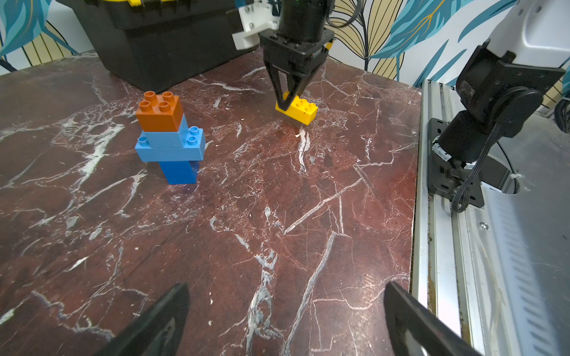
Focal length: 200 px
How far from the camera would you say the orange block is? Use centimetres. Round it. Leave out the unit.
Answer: 19
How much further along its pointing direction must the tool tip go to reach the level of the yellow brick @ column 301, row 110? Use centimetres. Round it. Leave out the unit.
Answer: 27
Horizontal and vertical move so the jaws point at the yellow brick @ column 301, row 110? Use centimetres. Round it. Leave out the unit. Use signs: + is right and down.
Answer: (3, -3)
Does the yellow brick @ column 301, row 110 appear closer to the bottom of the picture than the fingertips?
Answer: no
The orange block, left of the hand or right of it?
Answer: left
